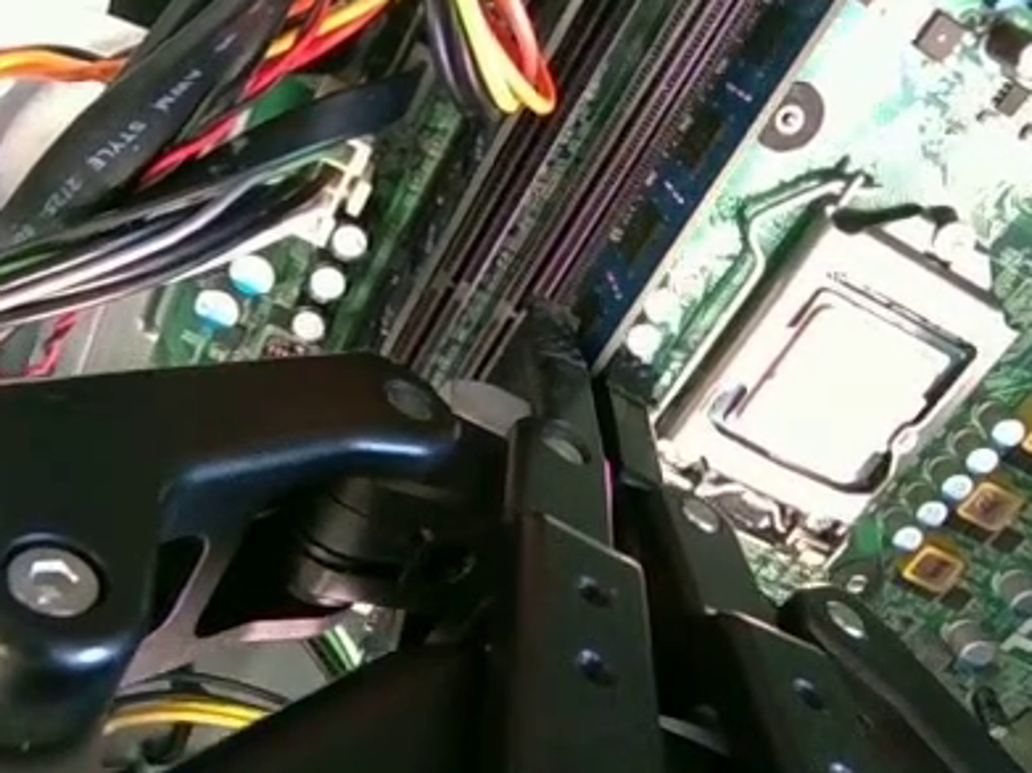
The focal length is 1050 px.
How wide is the silver square processor near [859, 341] from the gripper's point of view? -> approximately 0.056 m
